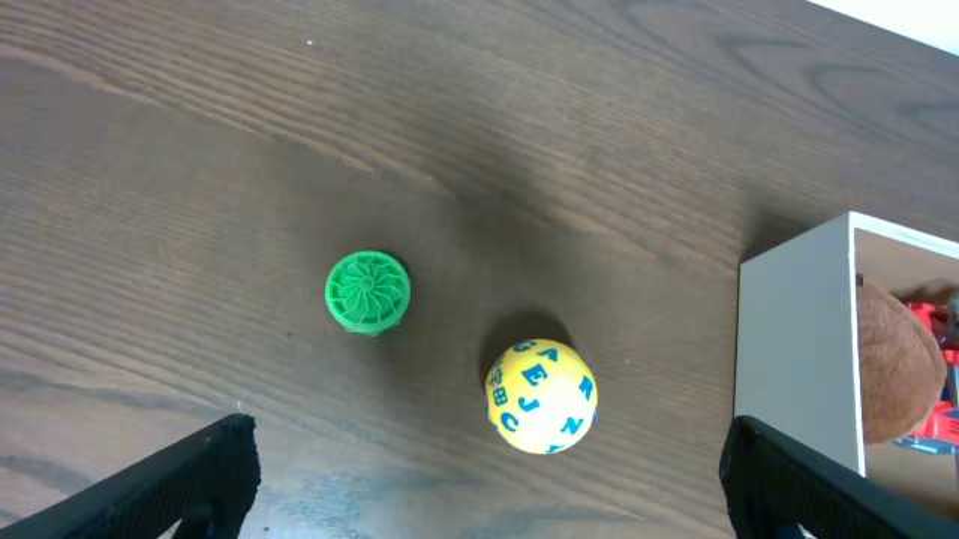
Input: A graduated filter darkens the photo progressively toward its top edge. Which of the green round toy at column 367, row 282 or the ball gets darkened more?
Output: the green round toy
Input: If the ball were moved to the other side of the green round toy at column 367, row 282, which way would it travel in the picture, left or right?
Output: left
Input: In standard pixel coordinates, does the green round toy at column 367, row 282 have a smaller x-coordinate than the ball?
Output: yes
